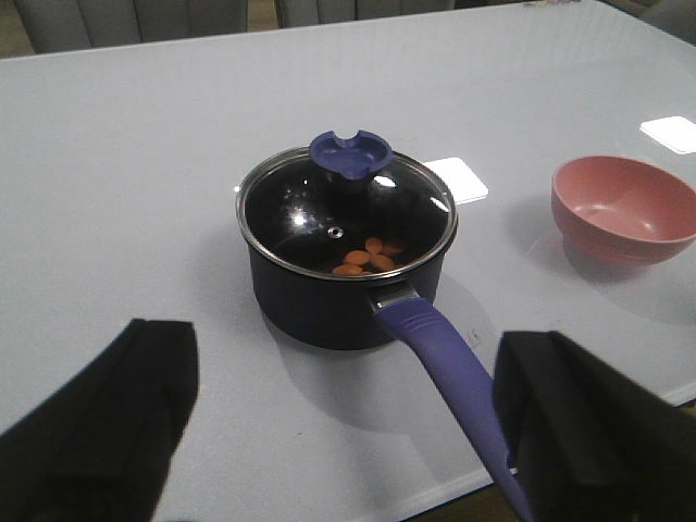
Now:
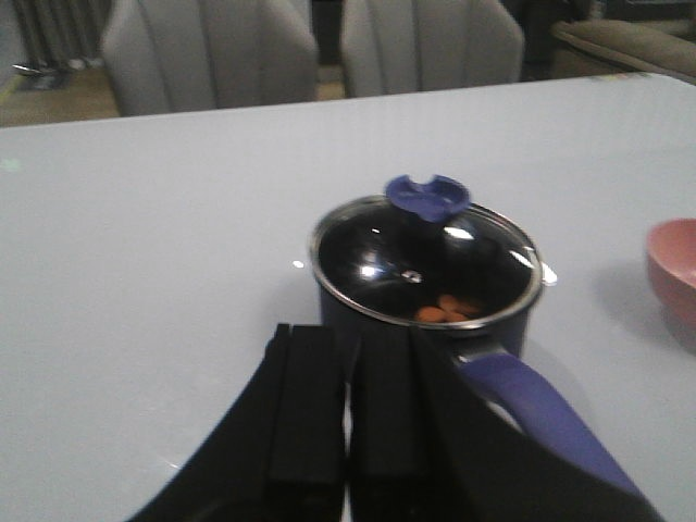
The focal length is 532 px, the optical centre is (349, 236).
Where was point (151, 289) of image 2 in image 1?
[88, 245]
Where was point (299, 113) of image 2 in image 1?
[231, 46]
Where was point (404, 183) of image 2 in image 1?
[329, 139]
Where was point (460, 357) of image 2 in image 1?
[378, 303]
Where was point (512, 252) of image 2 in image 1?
[431, 199]
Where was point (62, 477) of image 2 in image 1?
hidden
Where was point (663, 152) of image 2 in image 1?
[586, 82]
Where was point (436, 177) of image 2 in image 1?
[360, 133]
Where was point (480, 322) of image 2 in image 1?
[396, 271]
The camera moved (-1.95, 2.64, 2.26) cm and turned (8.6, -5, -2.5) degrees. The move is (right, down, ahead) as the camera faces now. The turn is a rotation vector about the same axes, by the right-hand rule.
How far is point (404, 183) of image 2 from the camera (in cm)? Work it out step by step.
Same point in image 1: (329, 139)
Lens distortion: small
Corrected for the turn = (329, 139) rotated by (-8.6, 5, 2.5) degrees = (378, 220)
Parallax in y = 220 - 183 = 37 px
Pixels from centre = 220 - 236 = -16 px
Depth = (focal length * move down - pixels from centre * move ahead) / parallax = (532 * 2.64 - (-16) * 2.26) / 37 = (1404.48 - (-36.16)) / 37 = 1440.64 / 37 = 38.9 cm
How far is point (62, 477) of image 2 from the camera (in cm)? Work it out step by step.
Same point in image 1: hidden, so can't triangulate
Depth ~ 34.3 cm
